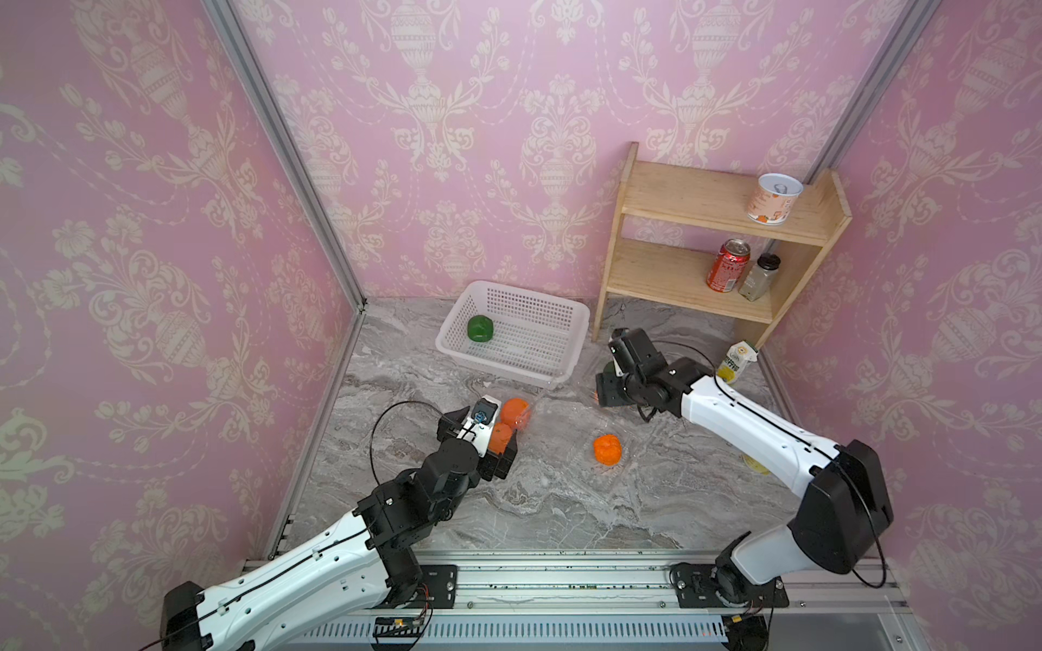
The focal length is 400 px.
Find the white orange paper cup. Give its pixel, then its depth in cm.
(773, 203), 72.4 cm
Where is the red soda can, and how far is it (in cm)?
(726, 268), 88.5 cm
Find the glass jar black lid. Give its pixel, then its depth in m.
(756, 287), 0.898 m
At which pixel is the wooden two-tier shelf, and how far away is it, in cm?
(716, 203), 80.2 cm
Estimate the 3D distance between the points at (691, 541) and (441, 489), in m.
0.56
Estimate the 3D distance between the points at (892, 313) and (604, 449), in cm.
61.4
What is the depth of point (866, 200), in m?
0.83
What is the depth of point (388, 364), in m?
1.08
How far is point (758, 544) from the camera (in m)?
0.59
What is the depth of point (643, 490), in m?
0.87
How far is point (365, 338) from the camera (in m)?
1.14
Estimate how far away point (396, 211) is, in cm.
103.0
